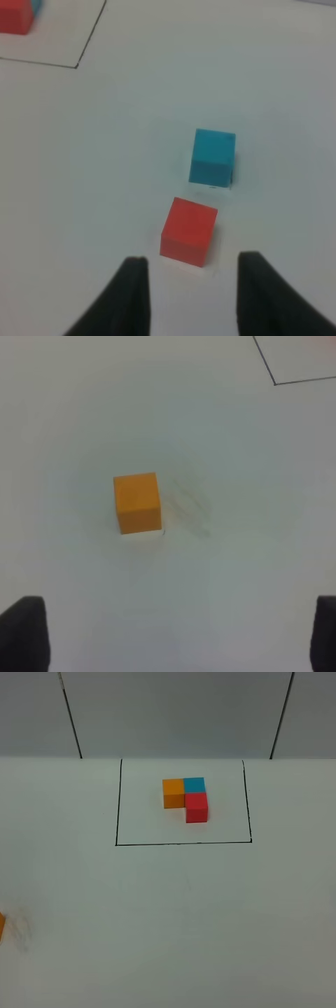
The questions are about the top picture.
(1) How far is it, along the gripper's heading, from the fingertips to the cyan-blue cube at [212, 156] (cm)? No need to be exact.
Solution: That'd be 28 centimeters.
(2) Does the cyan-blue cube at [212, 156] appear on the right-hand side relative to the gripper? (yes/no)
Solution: yes
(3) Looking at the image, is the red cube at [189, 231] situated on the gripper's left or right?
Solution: Right, I think.
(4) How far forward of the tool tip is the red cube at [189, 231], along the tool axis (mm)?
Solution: 214 millimeters more.
